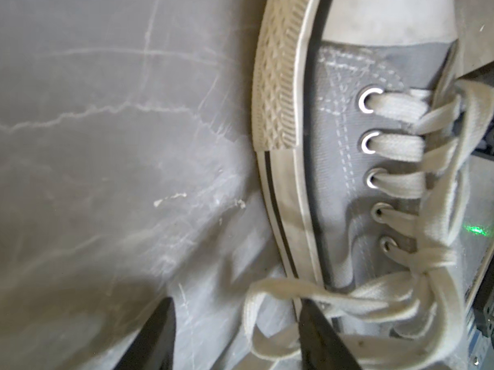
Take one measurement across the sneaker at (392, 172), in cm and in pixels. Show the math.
Real size ≈ 7.9 cm
Opposite edges: (257, 158), (467, 180)
Size in pixels = sqrt((467 - 257)^2 + (180 - 158)^2) = 211 px
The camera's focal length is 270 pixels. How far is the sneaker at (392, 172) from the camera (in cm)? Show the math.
Depth = focal length * real size / size in pixels = 270 * 7.9 / 211 = 10.1 cm
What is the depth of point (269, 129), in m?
0.100
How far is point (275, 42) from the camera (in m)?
0.091
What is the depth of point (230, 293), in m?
0.116
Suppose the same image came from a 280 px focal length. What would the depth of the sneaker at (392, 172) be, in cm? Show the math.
Depth = focal length * real size / size in pixels = 280 * 7.9 / 211 = 10.5 cm
